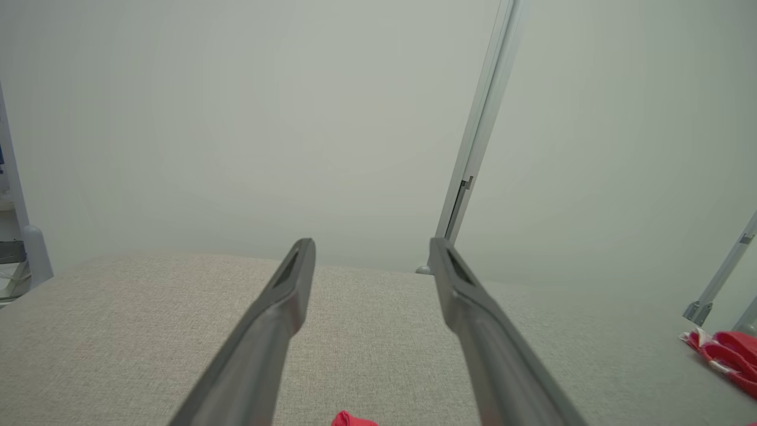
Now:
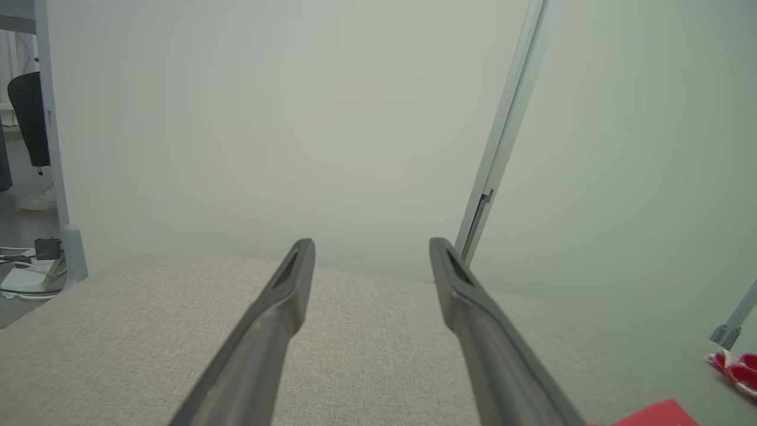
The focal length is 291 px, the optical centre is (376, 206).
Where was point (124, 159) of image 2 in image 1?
[83, 154]
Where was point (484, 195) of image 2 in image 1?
[463, 181]
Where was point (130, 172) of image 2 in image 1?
[91, 167]
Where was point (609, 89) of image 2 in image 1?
[586, 71]
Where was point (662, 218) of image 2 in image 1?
[637, 200]
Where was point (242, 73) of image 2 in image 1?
[206, 58]
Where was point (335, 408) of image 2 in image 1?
[305, 412]
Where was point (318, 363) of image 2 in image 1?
[288, 364]
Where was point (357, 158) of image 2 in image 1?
[333, 146]
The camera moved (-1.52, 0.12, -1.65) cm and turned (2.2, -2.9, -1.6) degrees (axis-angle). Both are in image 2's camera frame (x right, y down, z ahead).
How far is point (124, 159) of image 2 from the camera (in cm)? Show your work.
In image 1: (83, 154)
Lens distortion: too large to triangulate
Depth ≈ 61.0 cm
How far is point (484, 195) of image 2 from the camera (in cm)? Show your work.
In image 1: (463, 181)
Lens distortion: small
With the camera's turn undone = (463, 181) rotated by (-2.2, 2.9, 1.6) degrees = (480, 195)
Disparity in x = 480 - 484 = -4 px, too small to triangulate
Depth ≈ 73.7 cm
